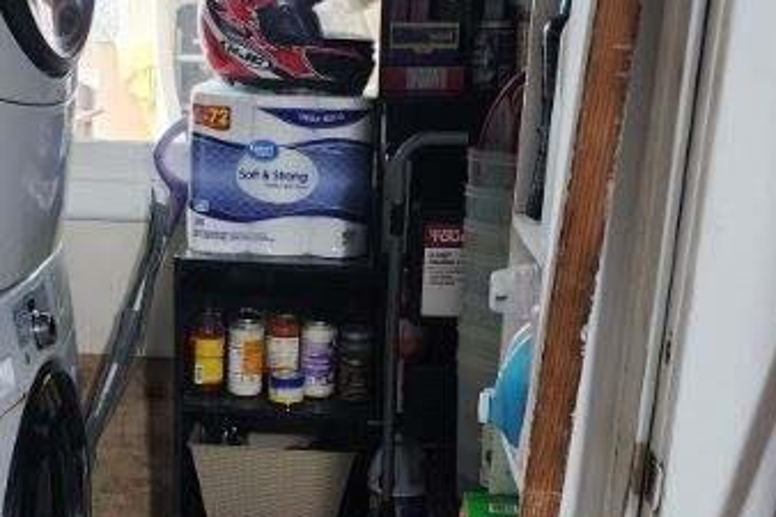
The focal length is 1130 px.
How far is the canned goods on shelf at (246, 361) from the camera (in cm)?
222.9
